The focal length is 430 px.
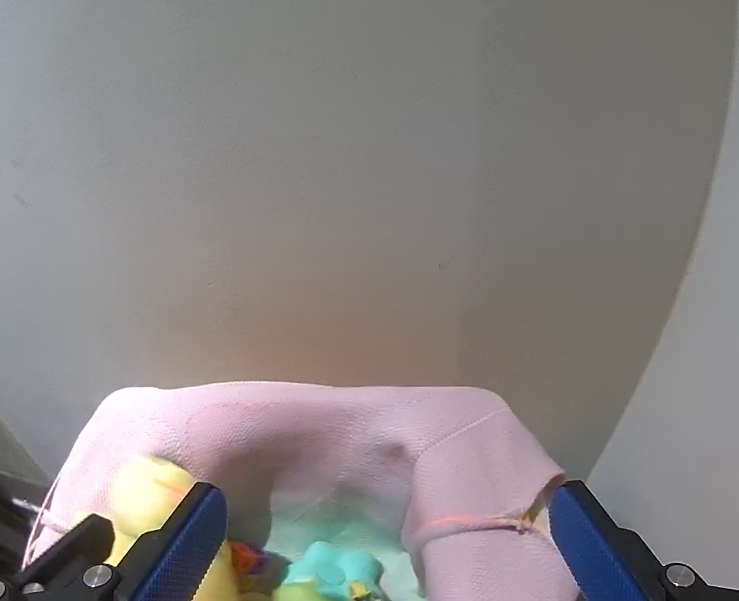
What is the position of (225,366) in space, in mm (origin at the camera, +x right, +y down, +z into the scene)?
(-126, 54, 348)

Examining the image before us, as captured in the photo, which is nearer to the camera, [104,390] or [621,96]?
[621,96]

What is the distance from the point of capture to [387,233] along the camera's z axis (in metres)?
0.296

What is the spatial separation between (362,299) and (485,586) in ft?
0.725

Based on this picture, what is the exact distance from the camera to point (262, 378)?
356 millimetres

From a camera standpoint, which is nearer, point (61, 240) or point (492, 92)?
point (492, 92)

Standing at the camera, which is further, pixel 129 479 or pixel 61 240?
pixel 61 240

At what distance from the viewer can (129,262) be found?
11.84 inches

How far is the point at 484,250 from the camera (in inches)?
11.74

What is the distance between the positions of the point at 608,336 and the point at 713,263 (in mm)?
118

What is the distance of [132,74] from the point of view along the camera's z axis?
230 millimetres

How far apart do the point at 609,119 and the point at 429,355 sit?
0.237 m

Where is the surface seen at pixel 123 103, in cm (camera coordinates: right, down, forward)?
(-17.5, -14.7, 24.0)

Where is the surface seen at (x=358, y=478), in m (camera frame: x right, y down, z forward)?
(-0.008, 0.119, 0.266)

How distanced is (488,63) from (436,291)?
17.2 centimetres

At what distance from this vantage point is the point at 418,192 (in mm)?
279

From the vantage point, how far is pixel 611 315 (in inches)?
12.43

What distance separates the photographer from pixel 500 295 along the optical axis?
0.317m

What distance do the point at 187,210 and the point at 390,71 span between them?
170 millimetres

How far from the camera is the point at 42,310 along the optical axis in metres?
0.318

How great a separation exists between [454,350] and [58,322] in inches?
14.67

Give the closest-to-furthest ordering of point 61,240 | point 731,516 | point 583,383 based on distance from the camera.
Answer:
point 731,516 < point 61,240 < point 583,383

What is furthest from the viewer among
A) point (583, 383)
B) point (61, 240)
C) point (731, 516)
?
point (583, 383)
